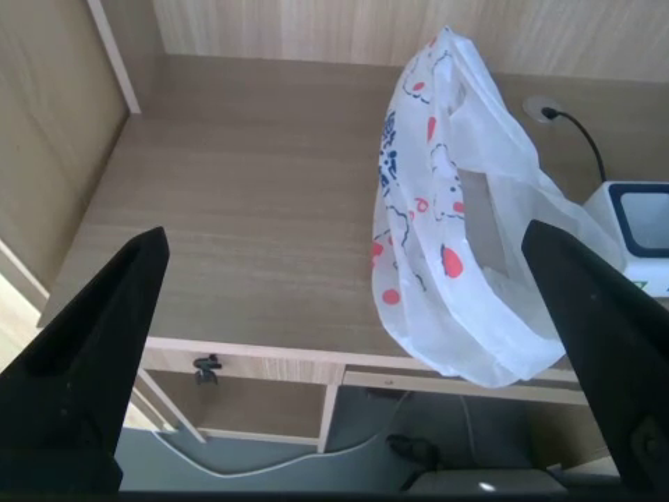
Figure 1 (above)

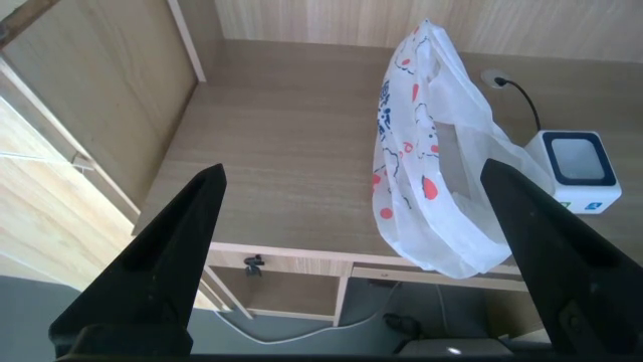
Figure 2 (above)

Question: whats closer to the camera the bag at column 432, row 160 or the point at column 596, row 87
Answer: Pretty sure it's the bag at column 432, row 160.

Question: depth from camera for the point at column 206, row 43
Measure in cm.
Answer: It's roughly 60.7 cm from the lens.

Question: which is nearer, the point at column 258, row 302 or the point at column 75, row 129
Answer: It's the point at column 75, row 129.

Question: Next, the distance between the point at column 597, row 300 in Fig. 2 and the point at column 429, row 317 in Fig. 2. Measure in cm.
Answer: roughly 107.0 cm

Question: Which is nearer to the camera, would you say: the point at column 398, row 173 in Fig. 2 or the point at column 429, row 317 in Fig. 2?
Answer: The point at column 398, row 173 in Fig. 2 is nearer the lens.

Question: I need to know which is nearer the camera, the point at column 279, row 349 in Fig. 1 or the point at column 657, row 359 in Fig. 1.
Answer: The point at column 657, row 359 in Fig. 1, I think.

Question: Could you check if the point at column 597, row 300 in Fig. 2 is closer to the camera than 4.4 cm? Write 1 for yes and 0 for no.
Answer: 0

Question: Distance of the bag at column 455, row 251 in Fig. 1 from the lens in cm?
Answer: Depth: 37.8 cm.

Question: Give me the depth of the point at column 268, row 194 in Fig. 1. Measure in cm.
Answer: About 54.0 cm.

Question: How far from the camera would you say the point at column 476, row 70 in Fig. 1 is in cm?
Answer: 51.3 cm or so.

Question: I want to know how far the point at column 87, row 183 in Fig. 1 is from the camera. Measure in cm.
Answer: It's about 52.9 cm away.

